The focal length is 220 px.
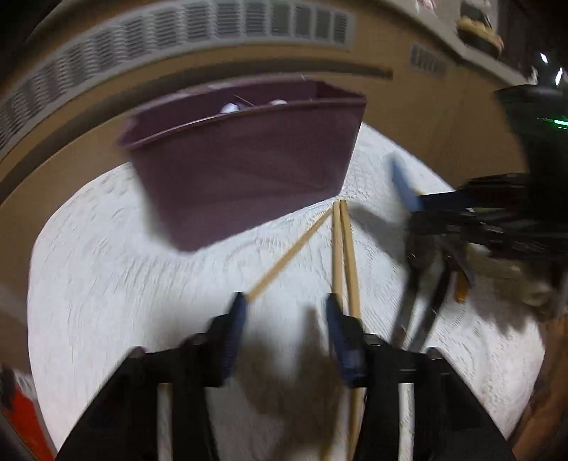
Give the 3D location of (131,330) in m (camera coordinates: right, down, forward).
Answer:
(-0.116, 0.069, 0.125)

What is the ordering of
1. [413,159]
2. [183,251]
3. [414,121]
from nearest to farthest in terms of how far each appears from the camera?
[183,251], [413,159], [414,121]

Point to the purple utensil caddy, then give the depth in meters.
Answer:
[245, 167], 0.138 meters

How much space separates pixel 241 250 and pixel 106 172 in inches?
9.10

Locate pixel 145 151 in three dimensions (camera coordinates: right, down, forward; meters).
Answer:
(-0.074, -0.047, 0.092)

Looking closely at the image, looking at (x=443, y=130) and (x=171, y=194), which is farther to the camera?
(x=443, y=130)

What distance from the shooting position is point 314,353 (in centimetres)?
13.0

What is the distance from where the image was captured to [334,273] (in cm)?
16.6

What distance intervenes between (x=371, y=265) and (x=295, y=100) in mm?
174

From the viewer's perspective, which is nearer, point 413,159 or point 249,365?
point 249,365

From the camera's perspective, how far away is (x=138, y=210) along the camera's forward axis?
195 millimetres

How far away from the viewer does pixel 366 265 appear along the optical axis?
17.3cm

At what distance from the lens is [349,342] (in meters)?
0.077

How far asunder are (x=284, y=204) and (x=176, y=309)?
0.404 ft

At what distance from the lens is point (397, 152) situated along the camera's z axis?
0.978 ft

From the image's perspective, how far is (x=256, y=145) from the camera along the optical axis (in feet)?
0.421

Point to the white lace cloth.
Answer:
(107, 284)

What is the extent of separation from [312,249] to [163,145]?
0.441 feet

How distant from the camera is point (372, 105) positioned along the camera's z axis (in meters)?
0.388
